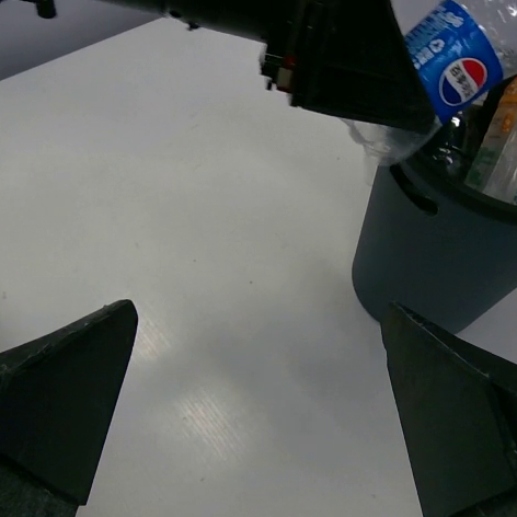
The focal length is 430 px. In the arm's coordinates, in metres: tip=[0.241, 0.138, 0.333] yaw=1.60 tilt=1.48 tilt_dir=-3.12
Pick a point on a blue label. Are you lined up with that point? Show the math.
Blue label: at (455, 57)
Spot straight below the gripper: (251, 465)
Gap right in the image ≈ 0.113 m
Gap up in the image ≈ 0.171 m
Image right, in the arm's axes = (cos(yaw), sin(yaw)) = (cos(1.60), sin(1.60)) = (-0.029, 1.000)
Image up, in the arm's axes = (-sin(yaw), cos(yaw)) = (-1.000, -0.029)
Move = gap right × image right + gap up × image up = 0.113 × (-0.029, 1.000) + 0.171 × (-1.000, -0.029) = (-0.174, 0.108) m
Goal = tip + move = (0.241, 0.138) + (-0.174, 0.108) = (0.067, 0.246) m
Length of the move = √((-0.174)² + 0.108²) = 0.205 m
Lined up (within 0.02 m)? 0.205 ≥ 0.02, so no
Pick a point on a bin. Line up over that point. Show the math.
Bin: at (445, 249)
Spot straight below the gripper: (251, 465)
Gap right in the image ≈ 0.147 m
Gap up in the image ≈ 0.128 m
Image right, in the arm's axes = (cos(yaw), sin(yaw)) = (cos(1.60), sin(1.60)) = (-0.029, 1.000)
Image up, in the arm's axes = (-sin(yaw), cos(yaw)) = (-1.000, -0.029)
Move = gap right × image right + gap up × image up = 0.147 × (-0.029, 1.000) + 0.128 × (-1.000, -0.029) = (-0.132, 0.143) m
Goal = tip + move = (0.241, 0.138) + (-0.132, 0.143) = (0.109, 0.281) m
Length of the move = √((-0.132)² + 0.143²) = 0.195 m
Already lined up (within 0.02 m)? 0.195 ≥ 0.02, so no
